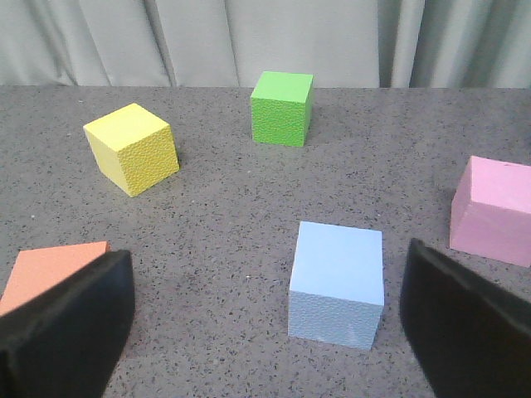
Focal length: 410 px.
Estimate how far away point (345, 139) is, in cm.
48.2
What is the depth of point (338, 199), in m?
0.41
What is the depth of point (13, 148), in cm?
48.5
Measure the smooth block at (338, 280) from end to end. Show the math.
Physical span: about 8.4 cm
Edge pixels: (329, 342), (346, 227)
Apparent span = sqrt((346 - 329)^2 + (342 - 227)^2) = 116 px
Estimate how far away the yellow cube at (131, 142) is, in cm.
42.0
